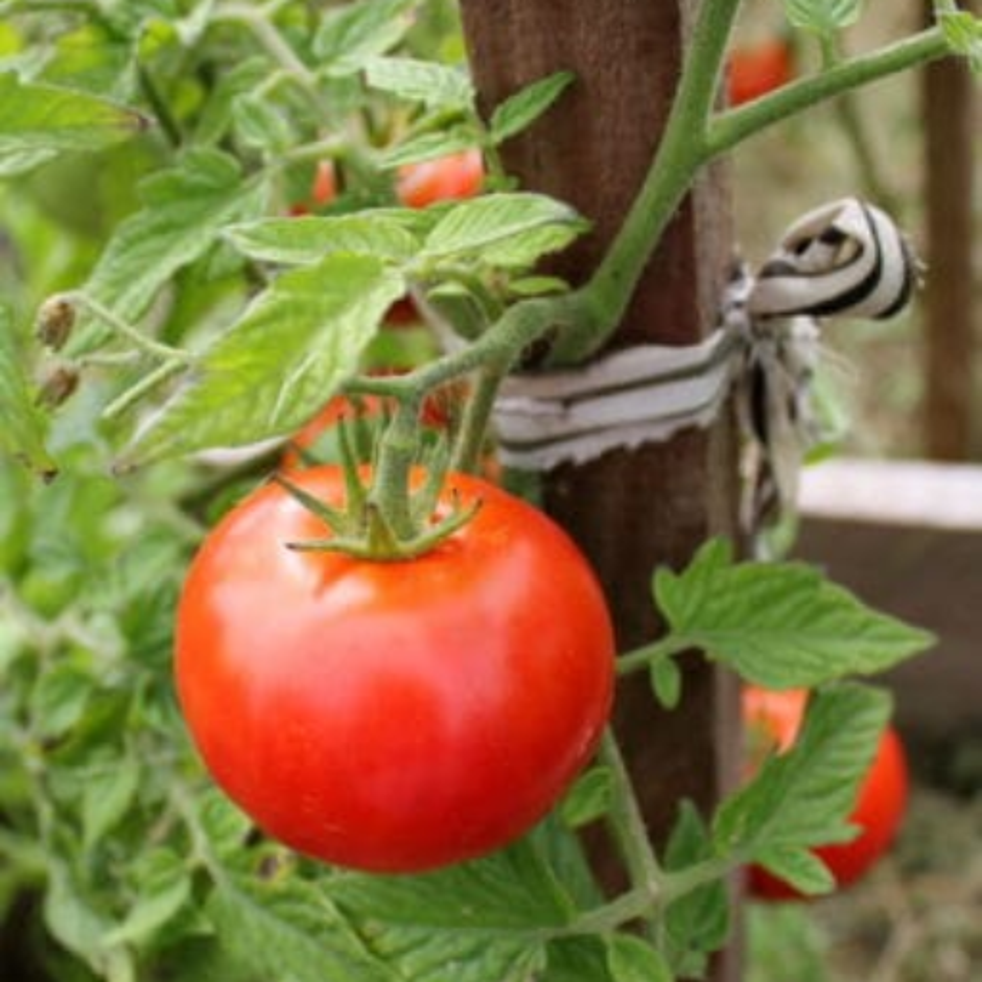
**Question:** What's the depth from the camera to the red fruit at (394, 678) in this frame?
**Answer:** The depth is 47.1 centimeters.

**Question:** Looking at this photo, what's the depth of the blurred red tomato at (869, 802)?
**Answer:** Roughly 73.8 centimeters from the viewpoint.

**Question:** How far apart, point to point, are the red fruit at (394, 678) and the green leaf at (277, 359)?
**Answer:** Around 6.7 centimeters, point to point.

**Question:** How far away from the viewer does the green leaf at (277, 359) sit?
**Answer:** Around 43.0 centimeters.

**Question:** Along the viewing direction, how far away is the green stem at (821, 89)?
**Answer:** Estimated at 49.5 centimeters.

